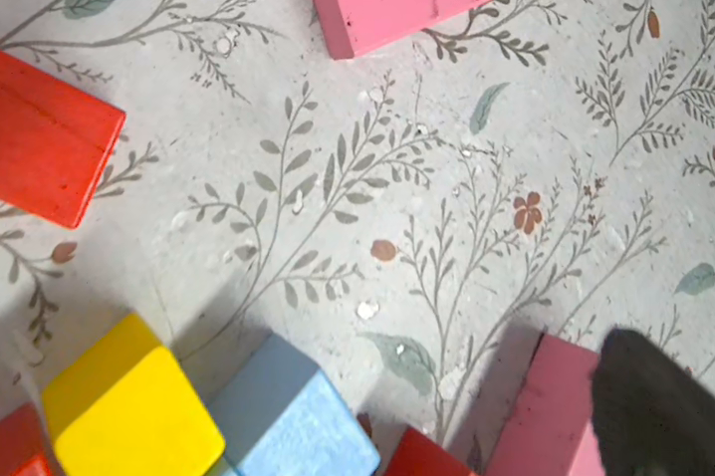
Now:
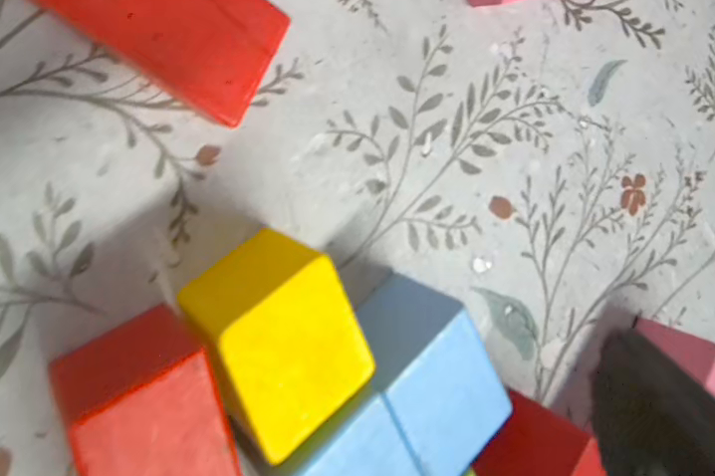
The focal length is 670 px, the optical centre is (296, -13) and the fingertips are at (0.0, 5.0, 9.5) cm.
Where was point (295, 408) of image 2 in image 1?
out of view
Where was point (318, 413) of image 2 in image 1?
out of view
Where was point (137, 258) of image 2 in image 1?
out of view
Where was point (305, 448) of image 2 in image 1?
out of view
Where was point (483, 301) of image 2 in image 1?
[372, 345]
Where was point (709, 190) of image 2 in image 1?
[612, 195]
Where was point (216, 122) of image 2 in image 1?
[58, 225]
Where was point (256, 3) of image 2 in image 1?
[87, 104]
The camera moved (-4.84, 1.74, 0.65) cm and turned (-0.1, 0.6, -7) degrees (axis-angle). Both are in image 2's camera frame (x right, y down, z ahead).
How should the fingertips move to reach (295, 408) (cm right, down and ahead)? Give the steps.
In image 1: out of view, so can't triangulate
Depth ≈ 14.5 cm
Right of the camera ≈ 0.0 cm
Down from the camera ≈ 8.5 cm
Offset = (right, down, depth) - fingertips = (0.0, 8.5, 14.5) - (0.0, 5.0, 9.5) = (0.0, 3.5, 5.0) cm
Is that point where the fingertips would close? no
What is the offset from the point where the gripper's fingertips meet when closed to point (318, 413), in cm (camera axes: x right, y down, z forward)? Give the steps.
In image 1: out of view, so can't triangulate
Depth ≈ 14.7 cm
Right of the camera ≈ 0.5 cm
Down from the camera ≈ 8.8 cm
Offset = (right, down, depth) - fingertips = (0.5, 8.8, 14.7) - (0.0, 5.0, 9.5) = (0.5, 3.8, 5.2) cm
Is that point where the fingertips would close? no
